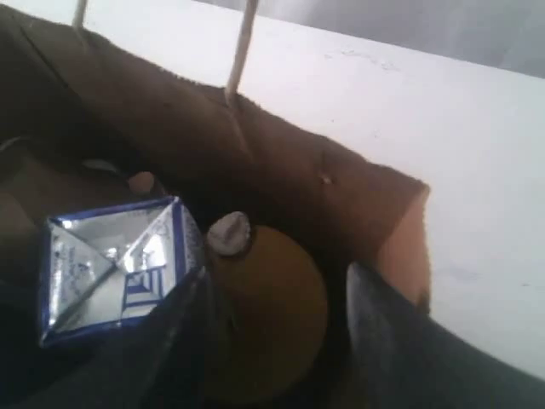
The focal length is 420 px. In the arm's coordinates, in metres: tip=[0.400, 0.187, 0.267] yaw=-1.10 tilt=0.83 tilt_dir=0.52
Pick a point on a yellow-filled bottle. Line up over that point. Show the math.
Yellow-filled bottle: at (272, 316)
Spot straight below the gripper: (279, 345)
Gap right in the image ≈ -0.003 m
Gap up in the image ≈ 0.013 m
Image right, in the arm's axes = (cos(yaw), sin(yaw)) = (cos(-1.10), sin(-1.10)) = (0.454, -0.891)
Image up, in the arm's axes = (-sin(yaw), cos(yaw)) = (0.891, 0.454)
Move = gap right × image right + gap up × image up = -0.003 × (0.454, -0.891) + 0.013 × (0.891, 0.454) = (0.010, 0.009) m
New position = tip + move = (0.400, 0.187) + (0.010, 0.009) = (0.410, 0.196) m
Length of the move = √(0.010² + 0.009²) = 0.013 m
Lined up before the move (within 0.02 m)? 0.013 < 0.02, so yes
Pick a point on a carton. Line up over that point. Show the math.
Carton: at (111, 265)
Spot straight below the gripper: (279, 345)
Gap right in the image ≈ -0.050 m
Gap up in the image ≈ 0.012 m
Image right, in the arm's axes = (cos(yaw), sin(yaw)) = (cos(-1.10), sin(-1.10)) = (0.454, -0.891)
Image up, in the arm's axes = (-sin(yaw), cos(yaw)) = (0.891, 0.454)
Move = gap right × image right + gap up × image up = -0.050 × (0.454, -0.891) + 0.012 × (0.891, 0.454) = (-0.012, 0.050) m
New position = tip + move = (0.400, 0.187) + (-0.012, 0.050) = (0.388, 0.237) m
Length of the move = √((-0.012)² + 0.050²) = 0.051 m
Lined up before the move (within 0.02 m)? 0.051 ≥ 0.02, so no
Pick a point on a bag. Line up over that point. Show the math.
Bag: at (171, 119)
Spot straight below the gripper: (279, 345)
Gap right in the image ≈ -0.047 m
Gap up in the image ≈ 0.086 m
Image right, in the arm's axes = (cos(yaw), sin(yaw)) = (cos(-1.10), sin(-1.10)) = (0.454, -0.891)
Image up, in the arm's axes = (-sin(yaw), cos(yaw)) = (0.891, 0.454)
Move = gap right × image right + gap up × image up = -0.047 × (0.454, -0.891) + 0.086 × (0.891, 0.454) = (0.055, 0.081) m
New position = tip + move = (0.400, 0.187) + (0.055, 0.081) = (0.455, 0.268) m
Length of the move = √(0.055² + 0.081²) = 0.098 m
Lined up before the move (within 0.02 m)? 0.098 ≥ 0.02, so no
